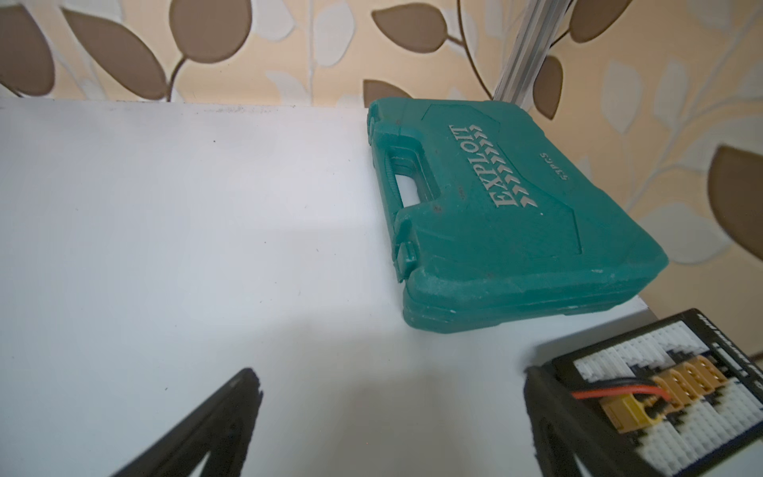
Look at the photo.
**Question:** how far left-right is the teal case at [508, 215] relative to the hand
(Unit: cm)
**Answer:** right: 9.0

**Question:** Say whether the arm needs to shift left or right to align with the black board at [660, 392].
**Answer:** right

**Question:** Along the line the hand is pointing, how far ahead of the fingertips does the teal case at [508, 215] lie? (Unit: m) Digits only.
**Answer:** 0.122

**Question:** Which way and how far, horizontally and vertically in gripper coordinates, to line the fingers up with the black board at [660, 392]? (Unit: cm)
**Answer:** right: 15.3, then down: 5.3

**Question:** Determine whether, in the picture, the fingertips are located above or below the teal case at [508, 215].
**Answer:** below

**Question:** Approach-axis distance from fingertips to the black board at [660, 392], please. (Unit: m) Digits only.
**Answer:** 0.036

